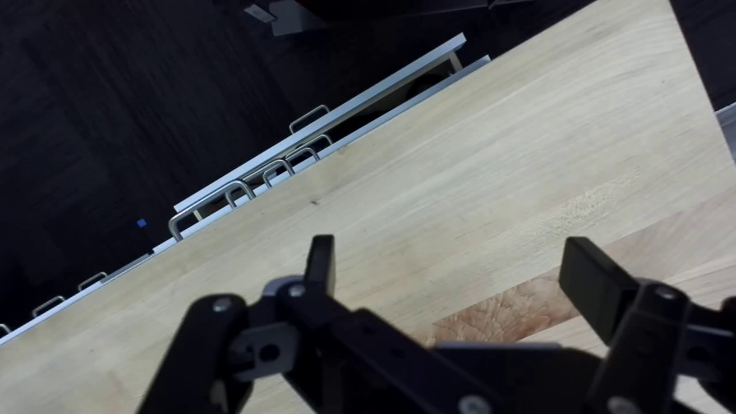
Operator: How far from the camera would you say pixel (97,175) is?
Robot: about 51.6 in
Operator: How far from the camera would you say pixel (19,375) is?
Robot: about 15.3 in
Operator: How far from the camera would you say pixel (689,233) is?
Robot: about 11.5 in
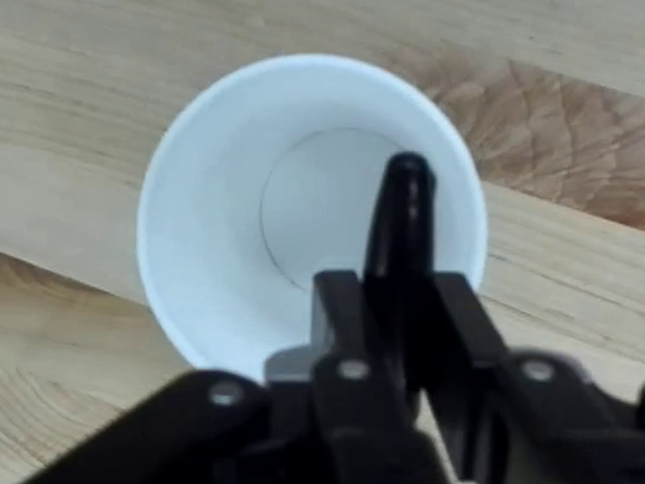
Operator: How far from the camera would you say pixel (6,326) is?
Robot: about 14.0 in
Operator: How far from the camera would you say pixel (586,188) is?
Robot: about 12.7 in
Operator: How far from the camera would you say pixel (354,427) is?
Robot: about 4.3 in
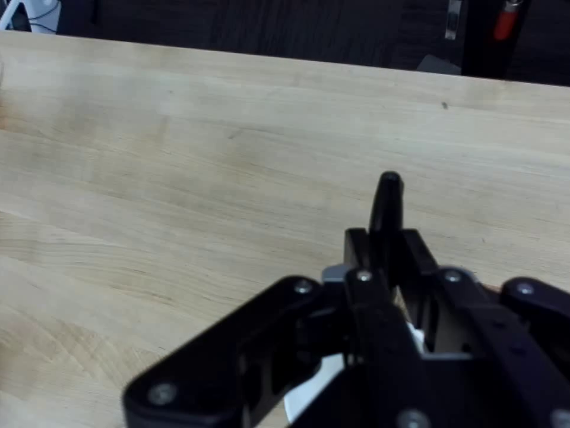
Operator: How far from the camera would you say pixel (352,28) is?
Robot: about 52.0 in
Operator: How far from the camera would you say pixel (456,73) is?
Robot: about 46.3 in
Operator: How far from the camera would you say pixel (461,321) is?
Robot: about 4.0 in
